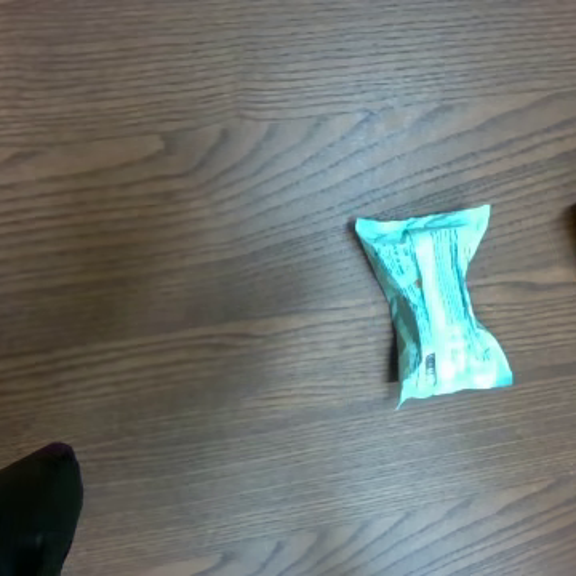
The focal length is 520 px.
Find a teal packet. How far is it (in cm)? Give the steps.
Location: (418, 248)
Edges: (422, 218), (447, 393)
Size in the image = √((447 - 422)² + (393 - 218)²) = 177 px
Physical size ≈ 11.7 cm
Distance from the camera = focal length × physical size / size in the image = 520 × 11.7 / 177 = 34.4 cm
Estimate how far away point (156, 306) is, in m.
0.334
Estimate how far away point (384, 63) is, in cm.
33.2
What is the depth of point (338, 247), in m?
0.345
